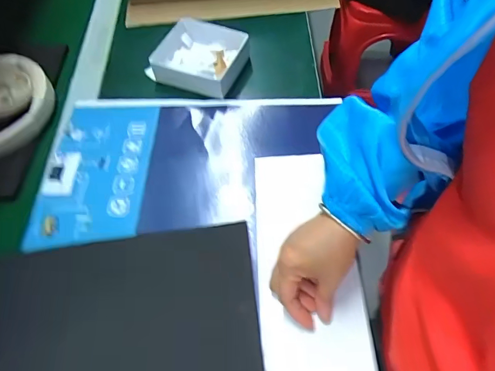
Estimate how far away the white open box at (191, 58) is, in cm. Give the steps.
Edges: (157, 46), (242, 70)
Physical size ≈ 12.1 cm
Apparent size = sqrt((242 - 157)^2 + (70 - 46)^2) = 88 px
Focal length ≈ 420 px
Distance from the camera = focal length * physical size / apparent size = 420 * 12.1 / 88 = 57.8 cm
